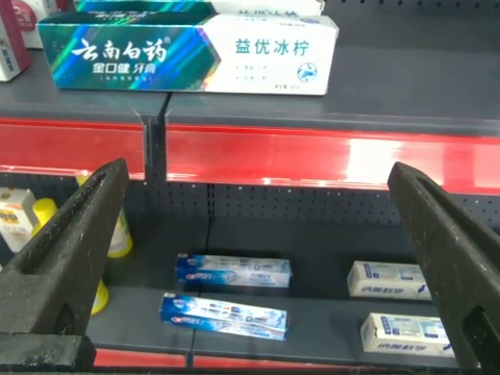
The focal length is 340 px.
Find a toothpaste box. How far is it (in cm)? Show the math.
Pixel: (188, 311)
Opposite edges: (160, 307), (286, 326)
Size in the image = sqrt((286 - 160)**2 + (326 - 307)**2) = 127 px
Actual size ~ 19.9 cm
Distance from the camera = focal length * actual size / size in the image = 340 * 19.9 / 127 = 53.3 cm
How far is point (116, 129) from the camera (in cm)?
24.8
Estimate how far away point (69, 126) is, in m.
0.247
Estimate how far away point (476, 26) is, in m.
0.411
